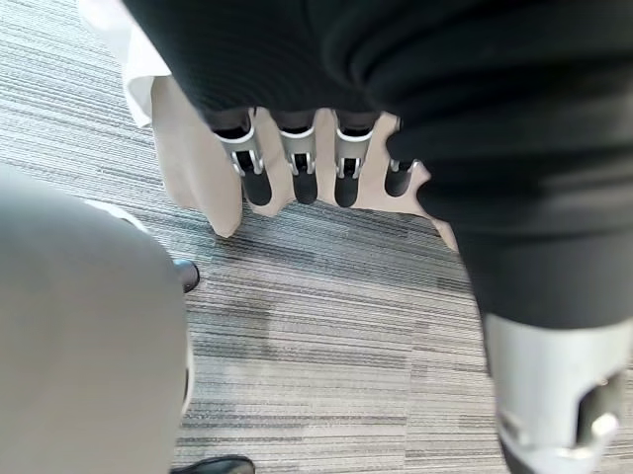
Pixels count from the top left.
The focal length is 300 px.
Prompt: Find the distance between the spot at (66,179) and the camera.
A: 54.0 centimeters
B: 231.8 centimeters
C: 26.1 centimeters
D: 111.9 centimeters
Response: A

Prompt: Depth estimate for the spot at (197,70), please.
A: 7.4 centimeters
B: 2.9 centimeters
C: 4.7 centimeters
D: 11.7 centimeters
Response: A

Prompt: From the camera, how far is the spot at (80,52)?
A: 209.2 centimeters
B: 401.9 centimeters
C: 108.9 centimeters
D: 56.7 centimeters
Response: D

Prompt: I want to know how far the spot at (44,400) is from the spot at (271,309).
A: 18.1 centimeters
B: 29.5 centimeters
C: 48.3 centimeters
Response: C

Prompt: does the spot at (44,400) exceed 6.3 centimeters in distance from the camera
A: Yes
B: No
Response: A

